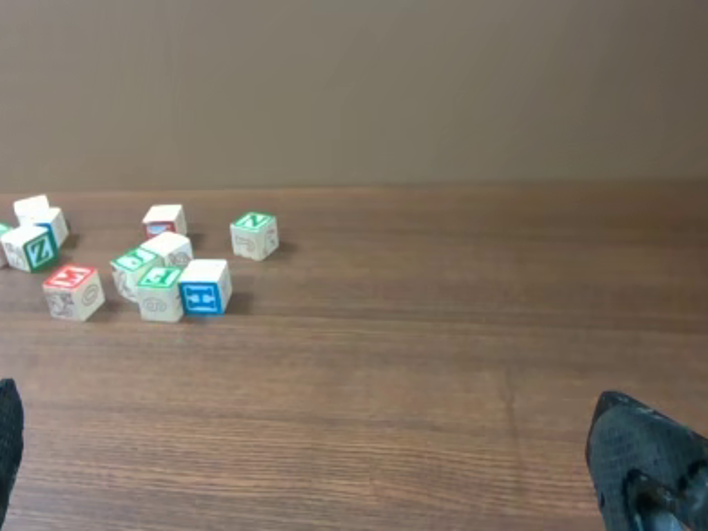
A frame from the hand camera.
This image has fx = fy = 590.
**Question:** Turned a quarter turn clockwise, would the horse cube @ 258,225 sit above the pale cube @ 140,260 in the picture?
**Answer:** No

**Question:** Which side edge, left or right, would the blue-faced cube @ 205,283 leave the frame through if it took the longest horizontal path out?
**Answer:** Right

